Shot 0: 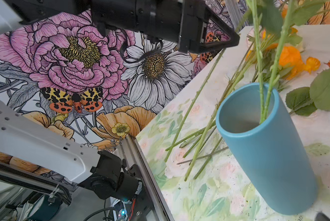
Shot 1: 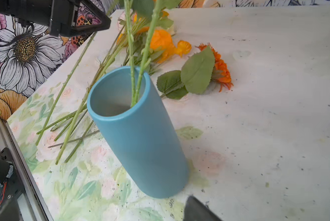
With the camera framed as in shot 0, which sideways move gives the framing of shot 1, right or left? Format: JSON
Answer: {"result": "right"}
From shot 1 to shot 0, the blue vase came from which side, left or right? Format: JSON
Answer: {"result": "left"}
